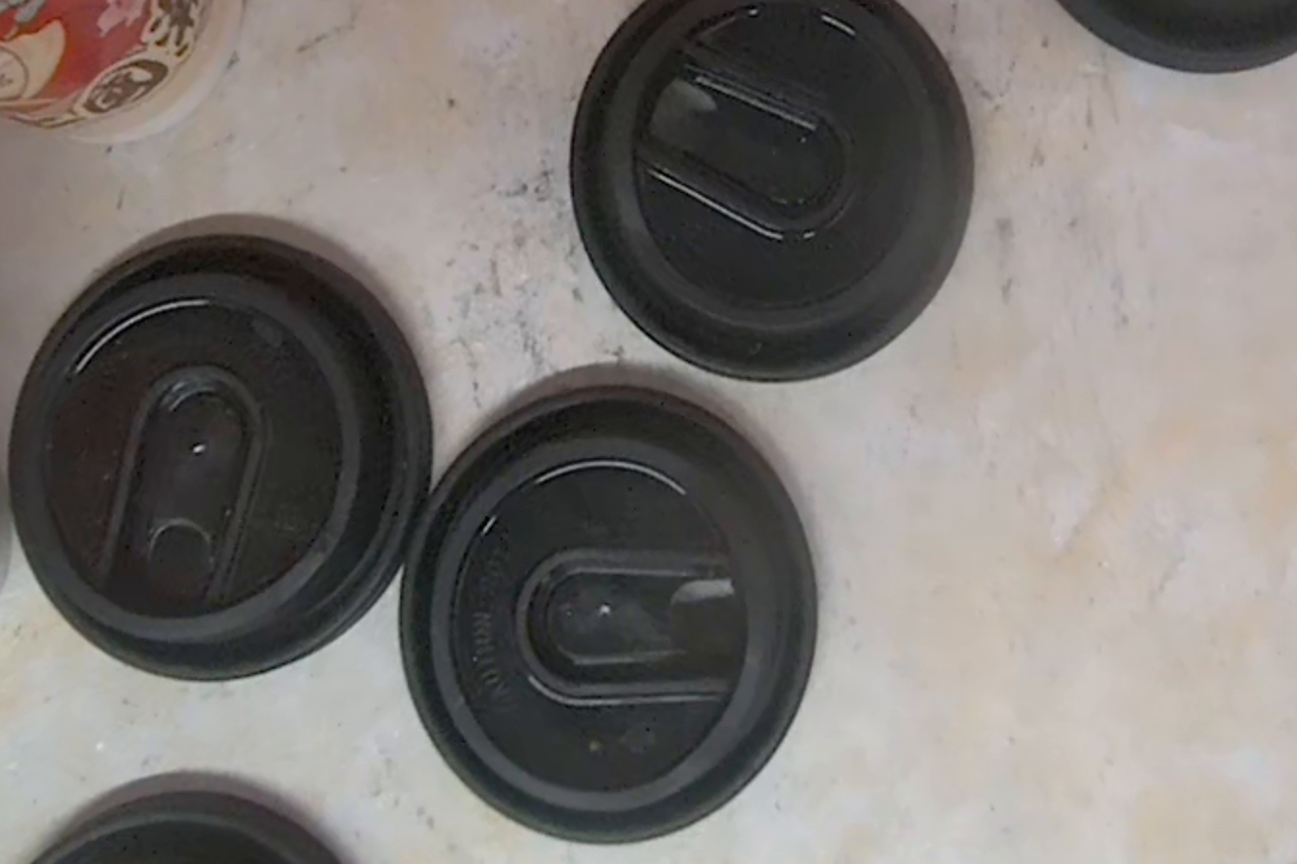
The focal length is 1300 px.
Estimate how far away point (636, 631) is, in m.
0.27
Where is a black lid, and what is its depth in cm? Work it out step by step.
Location: (607, 567)
Edge pixels: (403, 612), (814, 612)
Apparent span = 814 - 403 = 411 px
Actual span: about 8.7 cm
Depth = focal length * actual span / apparent span = 1300 * 8.7 / 411 = 27.5 cm
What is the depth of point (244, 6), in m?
0.30
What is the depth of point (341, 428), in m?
0.27
